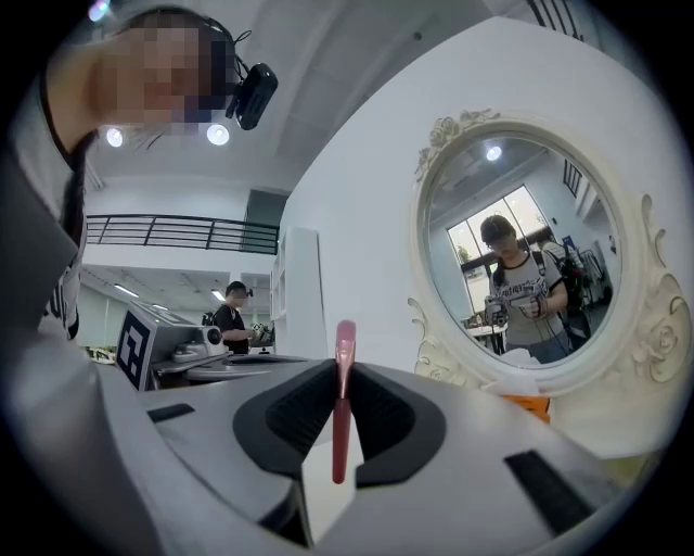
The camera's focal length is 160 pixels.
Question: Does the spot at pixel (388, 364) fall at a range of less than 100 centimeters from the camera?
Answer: yep

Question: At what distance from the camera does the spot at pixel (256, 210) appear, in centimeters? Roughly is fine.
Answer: 389 centimeters

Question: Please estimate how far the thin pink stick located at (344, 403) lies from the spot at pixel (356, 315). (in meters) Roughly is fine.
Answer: 0.67 meters

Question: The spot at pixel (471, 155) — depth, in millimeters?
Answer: 326 millimeters

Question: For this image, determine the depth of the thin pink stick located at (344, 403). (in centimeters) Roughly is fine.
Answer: 10 centimeters

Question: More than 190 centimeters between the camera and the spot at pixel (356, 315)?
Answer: nope

